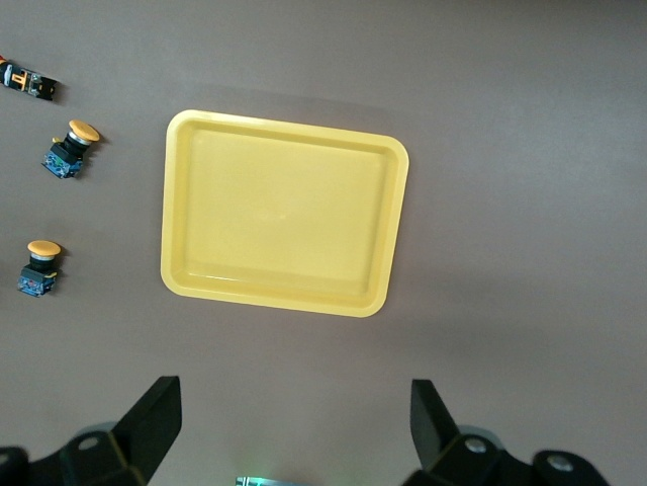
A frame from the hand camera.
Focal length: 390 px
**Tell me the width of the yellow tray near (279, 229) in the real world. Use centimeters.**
33.8 cm

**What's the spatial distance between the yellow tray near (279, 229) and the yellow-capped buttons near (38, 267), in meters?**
0.353 m

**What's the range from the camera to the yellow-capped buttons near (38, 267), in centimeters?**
56.3 cm

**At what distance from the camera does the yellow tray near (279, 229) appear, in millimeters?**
586 mm

